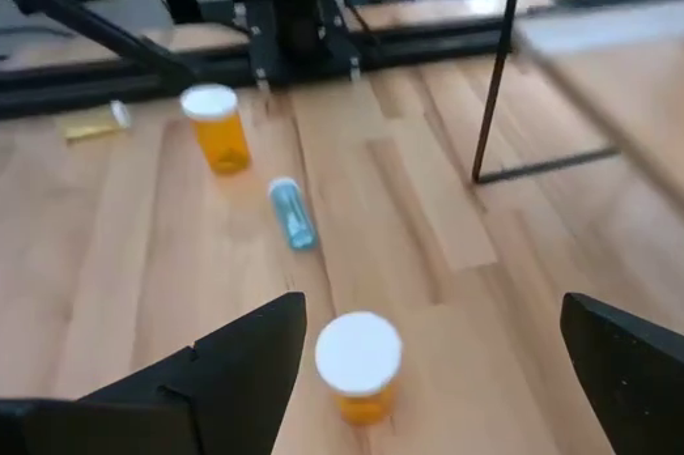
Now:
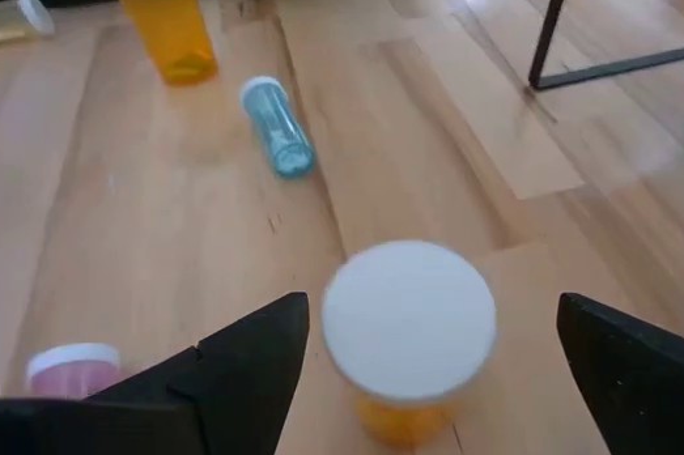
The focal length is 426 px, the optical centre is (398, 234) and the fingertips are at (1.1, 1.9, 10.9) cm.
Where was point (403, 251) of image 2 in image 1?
[360, 319]
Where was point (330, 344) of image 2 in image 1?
[319, 366]
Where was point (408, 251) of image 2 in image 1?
[362, 319]
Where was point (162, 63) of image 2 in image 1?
[211, 159]
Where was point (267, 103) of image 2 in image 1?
[285, 198]
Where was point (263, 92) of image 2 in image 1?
[283, 190]
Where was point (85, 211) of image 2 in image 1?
[165, 268]
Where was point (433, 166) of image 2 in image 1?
[396, 244]
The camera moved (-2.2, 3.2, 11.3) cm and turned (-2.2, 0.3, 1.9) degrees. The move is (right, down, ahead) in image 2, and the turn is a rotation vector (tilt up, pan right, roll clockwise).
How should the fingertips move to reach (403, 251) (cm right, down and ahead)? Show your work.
Same point in image 1: (360, 319)
Lens distortion: small
Without the rotation = (360, 319) rotated by (2.2, -0.3, -1.9) degrees = (361, 303)
Disparity in y = 303 − 251 = 52 px
Pixels from centre = 303 − 234 = 69 px
Depth = (focal length × move down − pixels from centre × move ahead) / disparity = (426 × 3.2 − 69 × 11.3) / 52 = (1363.2 − 779.7) / 52 = 583.5 / 52 = 11.2 cm
Right of the camera = (x − centre x) × depth / focal length = (403 − 398) × 11.2 / 426 = 0.1 cm
Down from the camera = (y − centre y) × depth / focal length = (251 − 234) × 11.2 / 426 = 0.4 cm
Offset = (right, down, depth) − fingertips = (0.1, 0.4, 11.2) − (1.1, 1.9, 10.9) = (-1.0, -1.5, 0.3) cm
Between the fingers? maybe
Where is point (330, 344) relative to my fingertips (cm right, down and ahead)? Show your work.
Same point in image 1: (319, 366)
Lens distortion: small
Without the rotation = (319, 366) rotated by (2.2, -0.3, -1.9) degrees = (322, 351)
Disparity in x = 322 − 330 = -8 px, too small to triangulate
Depth by eye ≈ 10.1 cm
Right of the camera = (x − centre x) × depth / focal length = (330 − 398) × 10.1 / 426 = -1.6 cm
Down from the camera = (y − centre y) × depth / focal length = (344 − 234) × 10.1 / 426 = 2.6 cm
Offset = (right, down, depth) − fingertips = (-1.6, 2.6, 10.1) − (1.1, 1.9, 10.9) = (-2.7, 0.7, -0.8) cm
Between the fingers? maybe
